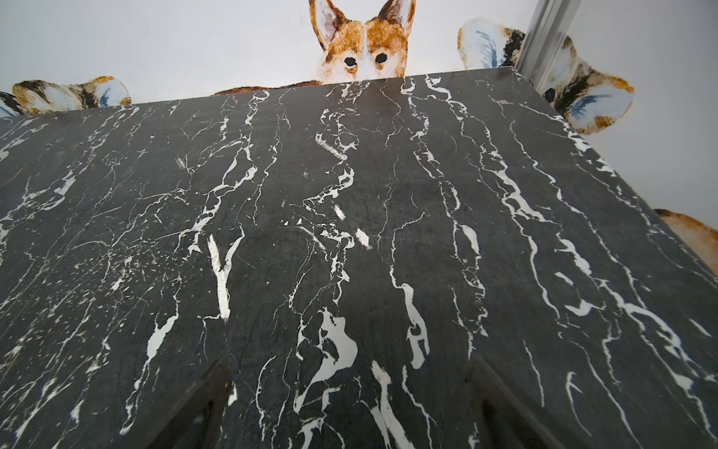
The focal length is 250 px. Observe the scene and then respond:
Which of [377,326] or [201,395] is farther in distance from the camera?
[377,326]

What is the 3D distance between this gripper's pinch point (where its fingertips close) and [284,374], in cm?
7.8

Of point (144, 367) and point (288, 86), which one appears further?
point (288, 86)

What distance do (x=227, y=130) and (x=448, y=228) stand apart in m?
0.29

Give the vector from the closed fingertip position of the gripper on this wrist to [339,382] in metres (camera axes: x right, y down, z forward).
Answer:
(-0.007, 0.034, 0.052)

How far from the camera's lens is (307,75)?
398 mm

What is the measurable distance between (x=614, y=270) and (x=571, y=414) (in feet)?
0.33

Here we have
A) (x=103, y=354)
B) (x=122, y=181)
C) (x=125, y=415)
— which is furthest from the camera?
(x=122, y=181)

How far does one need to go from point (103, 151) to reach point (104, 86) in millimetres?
191

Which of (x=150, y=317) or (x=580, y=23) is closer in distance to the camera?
(x=150, y=317)

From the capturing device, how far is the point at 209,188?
260mm

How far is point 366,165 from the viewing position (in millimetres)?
258

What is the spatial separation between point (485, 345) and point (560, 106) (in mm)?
338

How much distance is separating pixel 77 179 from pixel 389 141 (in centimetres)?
36.5

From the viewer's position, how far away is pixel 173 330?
6.91 inches

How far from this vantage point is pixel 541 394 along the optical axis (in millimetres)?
135

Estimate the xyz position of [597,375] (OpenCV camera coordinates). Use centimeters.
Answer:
(13.7, 7.6, 13.8)

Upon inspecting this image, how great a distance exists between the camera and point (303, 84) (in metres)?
0.41

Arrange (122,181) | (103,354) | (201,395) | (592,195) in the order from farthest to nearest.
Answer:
(122,181), (592,195), (103,354), (201,395)

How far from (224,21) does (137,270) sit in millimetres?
337

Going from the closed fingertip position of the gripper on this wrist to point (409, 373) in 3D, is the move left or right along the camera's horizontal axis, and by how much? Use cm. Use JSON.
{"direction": "right", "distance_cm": 3.4}

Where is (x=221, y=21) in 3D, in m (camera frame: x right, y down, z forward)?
(-0.181, -0.270, 0.354)

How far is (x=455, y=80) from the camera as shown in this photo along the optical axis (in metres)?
0.35

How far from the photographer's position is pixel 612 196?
0.21m

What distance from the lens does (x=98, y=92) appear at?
0.43 metres

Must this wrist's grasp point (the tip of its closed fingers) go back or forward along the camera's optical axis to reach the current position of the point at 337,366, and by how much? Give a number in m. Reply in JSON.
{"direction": "forward", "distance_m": 0.057}

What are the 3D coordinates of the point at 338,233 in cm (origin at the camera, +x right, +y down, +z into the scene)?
(-1.0, 0.5, 21.0)
